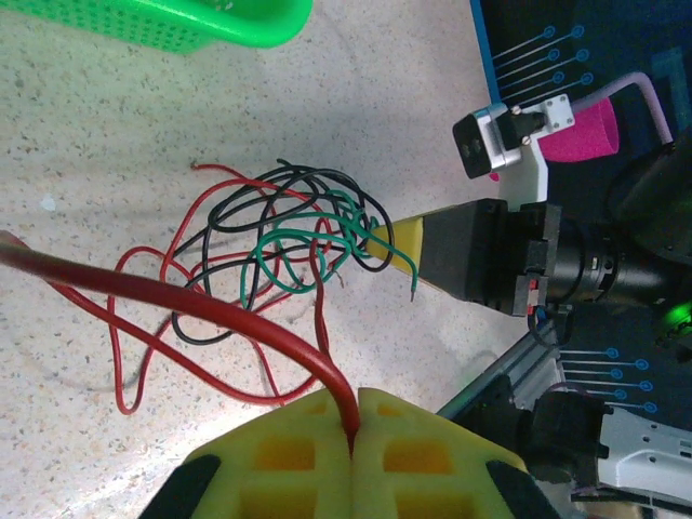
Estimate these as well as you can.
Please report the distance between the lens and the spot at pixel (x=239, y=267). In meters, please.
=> 0.328 m, roughly.
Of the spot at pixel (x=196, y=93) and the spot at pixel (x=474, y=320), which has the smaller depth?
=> The spot at pixel (x=196, y=93) sits closer.
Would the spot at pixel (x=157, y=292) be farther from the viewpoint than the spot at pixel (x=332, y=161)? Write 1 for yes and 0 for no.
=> 0
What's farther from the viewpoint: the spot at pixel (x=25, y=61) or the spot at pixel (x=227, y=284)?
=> The spot at pixel (x=227, y=284).
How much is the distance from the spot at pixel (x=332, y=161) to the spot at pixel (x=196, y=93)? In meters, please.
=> roughly 0.142 m
